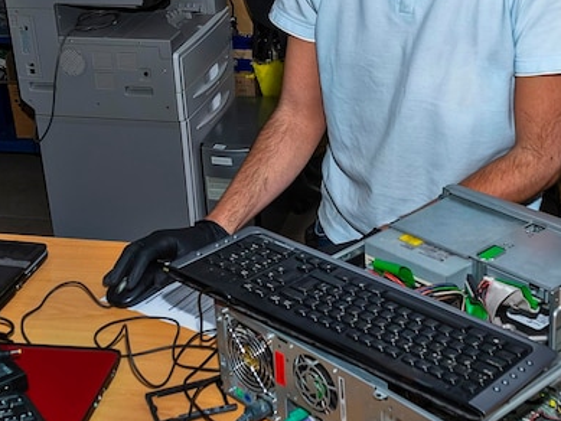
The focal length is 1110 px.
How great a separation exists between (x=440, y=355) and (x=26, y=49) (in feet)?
7.65

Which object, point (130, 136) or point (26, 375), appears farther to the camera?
point (130, 136)

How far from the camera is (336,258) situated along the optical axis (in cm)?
126

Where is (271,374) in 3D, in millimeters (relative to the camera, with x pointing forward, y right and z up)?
(1198, -9, -177)

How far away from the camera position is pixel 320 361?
1.10 meters

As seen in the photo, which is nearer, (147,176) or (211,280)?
(211,280)

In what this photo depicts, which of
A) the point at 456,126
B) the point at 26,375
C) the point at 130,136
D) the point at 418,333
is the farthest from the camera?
the point at 130,136

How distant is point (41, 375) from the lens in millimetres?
1342

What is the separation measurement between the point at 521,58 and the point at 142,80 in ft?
5.41

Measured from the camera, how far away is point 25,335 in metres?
1.46

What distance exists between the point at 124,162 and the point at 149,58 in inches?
13.2

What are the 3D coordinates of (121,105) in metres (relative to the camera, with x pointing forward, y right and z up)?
(3.09, -0.44, 0.29)

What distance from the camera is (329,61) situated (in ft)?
5.79

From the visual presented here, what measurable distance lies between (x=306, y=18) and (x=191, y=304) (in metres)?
0.53

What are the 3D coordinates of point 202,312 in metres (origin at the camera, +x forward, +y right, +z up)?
(1.48, -0.10, -0.14)

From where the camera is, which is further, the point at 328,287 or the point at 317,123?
the point at 317,123

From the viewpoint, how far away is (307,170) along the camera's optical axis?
3339mm

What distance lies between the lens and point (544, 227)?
1256mm

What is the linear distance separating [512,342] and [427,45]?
69cm

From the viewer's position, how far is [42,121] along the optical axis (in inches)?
126

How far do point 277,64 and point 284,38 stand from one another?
0.10 meters

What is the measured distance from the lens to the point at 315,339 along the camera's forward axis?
3.60 ft

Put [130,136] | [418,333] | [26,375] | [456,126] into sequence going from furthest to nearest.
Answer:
1. [130,136]
2. [456,126]
3. [26,375]
4. [418,333]
